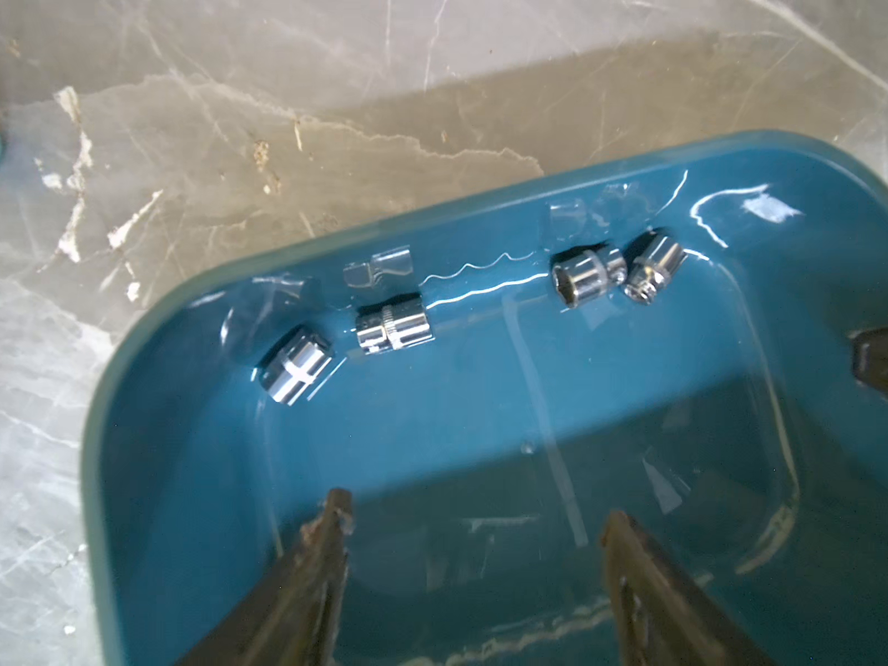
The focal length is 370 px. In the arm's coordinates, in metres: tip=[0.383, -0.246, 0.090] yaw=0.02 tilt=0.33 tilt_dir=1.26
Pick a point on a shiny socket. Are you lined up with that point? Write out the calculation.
Shiny socket: pixel (595, 271)
Going straight down, the gripper lands at: (451, 415)
Gap right in the image ≈ 0.061 m
Gap up in the image ≈ 0.061 m
Image right, in the arm's axes = (cos(yaw), sin(yaw)) = (cos(0.02), sin(0.02)) = (1.000, 0.020)
Image up, in the arm's axes = (-sin(yaw), cos(yaw)) = (-0.020, 1.000)
Move = gap right × image right + gap up × image up = 0.061 × (1.000, 0.020) + 0.061 × (-0.020, 1.000) = (0.060, 0.062) m
Goal = tip + move = (0.383, -0.246) + (0.060, 0.062) = (0.443, -0.184) m
Length of the move = √(0.060² + 0.062²) = 0.086 m
Lined up (within 0.02 m)? 0.086 ≥ 0.02, so no
